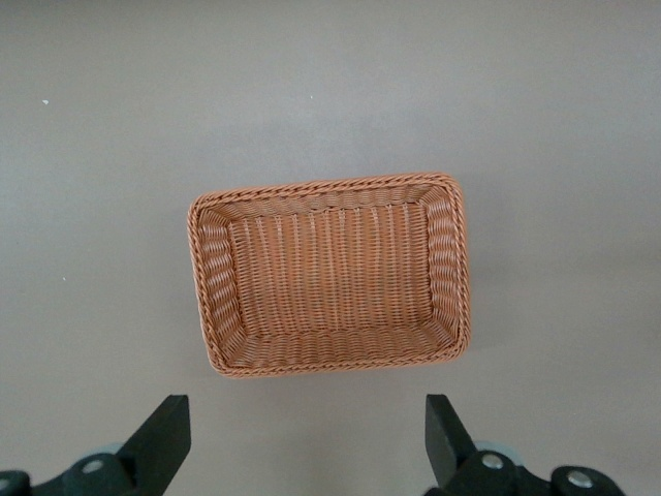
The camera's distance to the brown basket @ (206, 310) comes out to 50.6cm.
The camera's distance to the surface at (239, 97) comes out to 52.9cm.
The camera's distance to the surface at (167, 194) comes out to 54.7cm.
